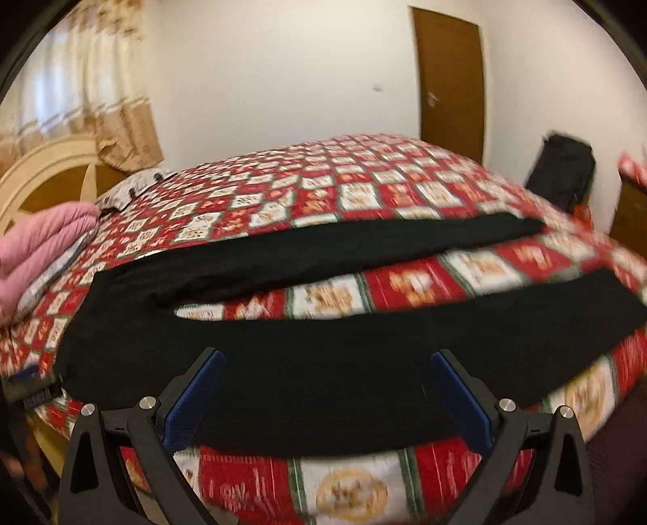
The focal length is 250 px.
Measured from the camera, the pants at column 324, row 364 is eight inches away.
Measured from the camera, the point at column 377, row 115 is seventy-seven inches away.
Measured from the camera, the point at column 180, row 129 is sixty-five inches away.
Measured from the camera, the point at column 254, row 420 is seven inches away.
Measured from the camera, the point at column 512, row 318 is seven inches away.
